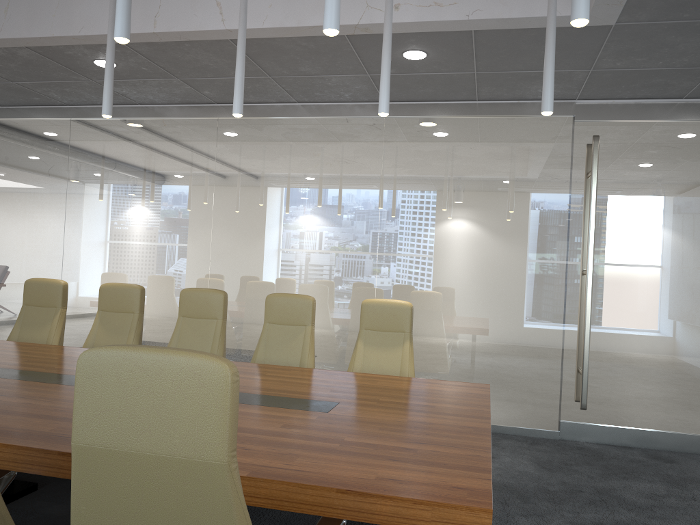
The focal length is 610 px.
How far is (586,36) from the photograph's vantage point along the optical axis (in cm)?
463

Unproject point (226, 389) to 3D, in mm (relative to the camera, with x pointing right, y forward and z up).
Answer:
(-298, 1464, -308)

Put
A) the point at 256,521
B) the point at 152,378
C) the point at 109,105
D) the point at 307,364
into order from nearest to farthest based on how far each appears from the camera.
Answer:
the point at 152,378 < the point at 256,521 < the point at 109,105 < the point at 307,364

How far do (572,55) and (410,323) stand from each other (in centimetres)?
260

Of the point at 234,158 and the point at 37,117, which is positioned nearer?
the point at 234,158

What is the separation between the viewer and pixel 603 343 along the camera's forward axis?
244 inches

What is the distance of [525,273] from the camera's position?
6.36m

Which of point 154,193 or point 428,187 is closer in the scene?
point 428,187

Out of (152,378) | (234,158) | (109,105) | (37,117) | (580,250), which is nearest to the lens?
(152,378)

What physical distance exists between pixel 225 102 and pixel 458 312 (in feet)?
11.8

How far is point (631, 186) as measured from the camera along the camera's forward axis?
618 centimetres

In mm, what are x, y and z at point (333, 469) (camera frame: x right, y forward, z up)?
(-59, 2223, -758)

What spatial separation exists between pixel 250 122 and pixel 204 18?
2236 mm

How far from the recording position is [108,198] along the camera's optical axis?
7475 mm

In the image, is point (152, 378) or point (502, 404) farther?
point (502, 404)

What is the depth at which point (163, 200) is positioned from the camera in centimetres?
731

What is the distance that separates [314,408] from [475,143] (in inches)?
165

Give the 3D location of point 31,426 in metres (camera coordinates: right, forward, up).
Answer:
(-1.35, 2.56, -0.70)

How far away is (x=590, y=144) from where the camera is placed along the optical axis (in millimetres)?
6278

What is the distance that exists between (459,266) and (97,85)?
441 cm

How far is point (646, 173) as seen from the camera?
6152 millimetres

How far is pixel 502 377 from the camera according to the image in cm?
638

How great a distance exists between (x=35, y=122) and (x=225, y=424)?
24.9 feet
